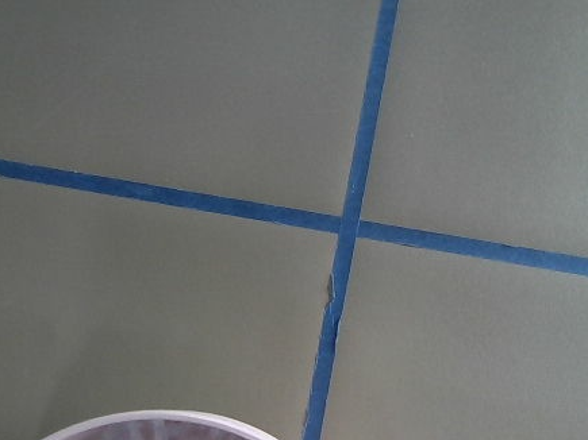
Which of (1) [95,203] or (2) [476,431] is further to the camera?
(1) [95,203]

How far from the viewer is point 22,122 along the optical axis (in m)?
0.38

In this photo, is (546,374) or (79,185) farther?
(79,185)

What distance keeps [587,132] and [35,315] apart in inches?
13.16

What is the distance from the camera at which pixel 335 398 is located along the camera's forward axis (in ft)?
1.15

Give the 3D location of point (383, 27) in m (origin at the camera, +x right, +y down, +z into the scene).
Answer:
(0.052, -0.112, 0.367)

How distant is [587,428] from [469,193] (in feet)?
0.48

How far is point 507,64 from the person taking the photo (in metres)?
0.36

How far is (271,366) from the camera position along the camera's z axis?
35.4 centimetres

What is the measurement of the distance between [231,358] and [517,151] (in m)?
0.20

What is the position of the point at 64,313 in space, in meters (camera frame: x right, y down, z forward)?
(-0.134, 0.055, 0.364)

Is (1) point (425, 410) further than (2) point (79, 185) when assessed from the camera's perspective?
No

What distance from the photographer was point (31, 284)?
1.203ft

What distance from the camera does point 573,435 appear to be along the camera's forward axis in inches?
13.44

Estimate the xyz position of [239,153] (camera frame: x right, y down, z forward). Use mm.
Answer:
(-31, -39, 366)

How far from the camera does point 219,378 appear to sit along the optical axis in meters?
0.35

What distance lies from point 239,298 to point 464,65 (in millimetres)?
186

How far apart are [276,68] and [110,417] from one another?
0.703ft

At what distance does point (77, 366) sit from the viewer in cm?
36.1

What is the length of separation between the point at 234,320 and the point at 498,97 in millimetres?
198

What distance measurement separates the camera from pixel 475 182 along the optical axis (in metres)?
0.36
